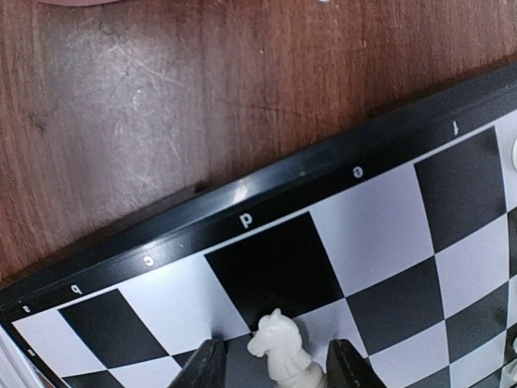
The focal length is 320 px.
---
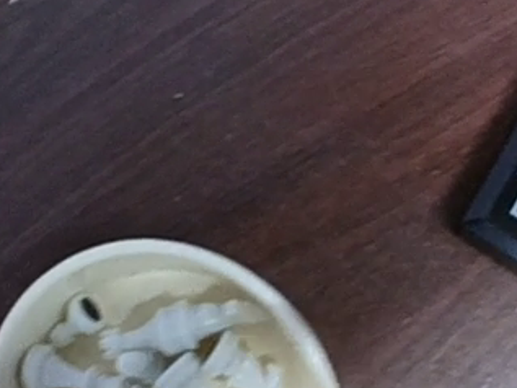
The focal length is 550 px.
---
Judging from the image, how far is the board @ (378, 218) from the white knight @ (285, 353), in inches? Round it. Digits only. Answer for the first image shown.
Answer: 2
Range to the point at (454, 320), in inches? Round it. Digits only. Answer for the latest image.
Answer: 8
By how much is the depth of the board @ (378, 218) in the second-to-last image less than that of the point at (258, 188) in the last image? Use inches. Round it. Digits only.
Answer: 5
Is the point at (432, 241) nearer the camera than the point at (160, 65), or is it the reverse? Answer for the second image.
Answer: point at (432, 241)
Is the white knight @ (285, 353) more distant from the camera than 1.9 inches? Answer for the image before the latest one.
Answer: Yes.
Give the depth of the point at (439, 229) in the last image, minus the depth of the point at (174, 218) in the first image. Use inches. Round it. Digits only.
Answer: 5
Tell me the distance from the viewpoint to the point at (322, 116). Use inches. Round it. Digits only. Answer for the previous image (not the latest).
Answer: 4
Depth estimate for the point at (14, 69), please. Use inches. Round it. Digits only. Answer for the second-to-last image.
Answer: 3
